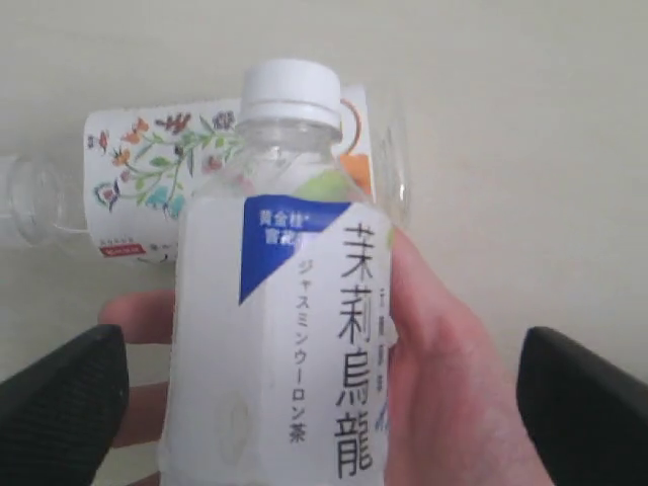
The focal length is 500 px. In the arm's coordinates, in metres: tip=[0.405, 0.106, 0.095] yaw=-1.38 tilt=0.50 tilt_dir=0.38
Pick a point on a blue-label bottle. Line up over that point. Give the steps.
Blue-label bottle: at (295, 305)
Spot straight below the gripper: (328, 364)
Offset right in the image ≈ -0.007 m
Offset up in the image ≈ 0.013 m
Image right, in the arm's axes = (cos(yaw), sin(yaw)) = (cos(-1.38), sin(-1.38)) = (0.190, -0.982)
Image up, in the arm's axes = (-sin(yaw), cos(yaw)) = (0.982, 0.190)
Move = offset right × image right + offset up × image up = -0.007 × (0.190, -0.982) + 0.013 × (0.982, 0.190) = (0.011, 0.009) m
Target = tip + move = (0.405, 0.106) + (0.011, 0.009) = (0.416, 0.115) m
Length of the move = √(0.011² + 0.009²) = 0.014 m
Lined up already (within 0.02 m)? 0.014 < 0.02, so yes
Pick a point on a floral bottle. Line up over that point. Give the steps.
Floral bottle: at (153, 172)
Spot straight below the gripper: (328, 364)
Offset right in the image ≈ -0.074 m
Offset up in the image ≈ 0.062 m
Image right, in the arm's axes = (cos(yaw), sin(yaw)) = (cos(-1.38), sin(-1.38)) = (0.190, -0.982)
Image up, in the arm's axes = (-sin(yaw), cos(yaw)) = (0.982, 0.190)
Move = offset right × image right + offset up × image up = -0.074 × (0.190, -0.982) + 0.062 × (0.982, 0.190) = (0.047, 0.084) m
Target = tip + move = (0.405, 0.106) + (0.047, 0.084) = (0.452, 0.190) m
Length of the move = √(0.047² + 0.084²) = 0.096 m
Lined up already (within 0.02 m)? 0.096 ≥ 0.02, so no
